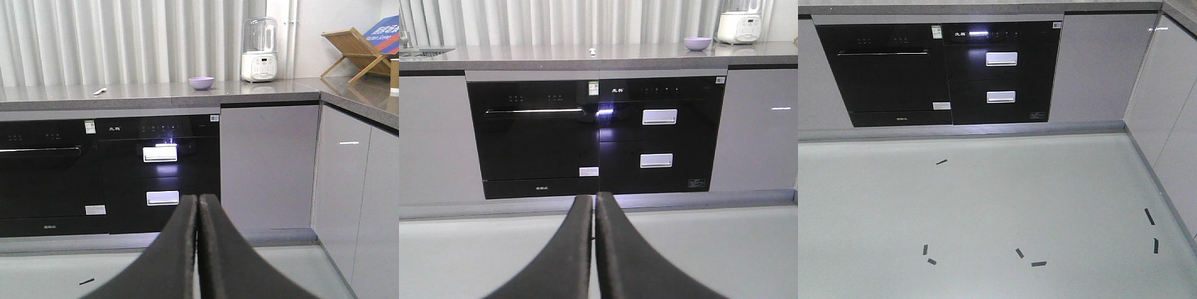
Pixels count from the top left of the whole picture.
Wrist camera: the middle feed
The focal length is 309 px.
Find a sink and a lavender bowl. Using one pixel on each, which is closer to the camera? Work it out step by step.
Sink: pixel (421, 51), depth: about 176.7 cm
Lavender bowl: pixel (698, 42), depth: about 149.2 cm
Compare the depths: 149.2 < 176.7
Closer: lavender bowl
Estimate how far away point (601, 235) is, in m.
0.098
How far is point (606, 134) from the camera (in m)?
1.494
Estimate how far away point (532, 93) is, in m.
1.394
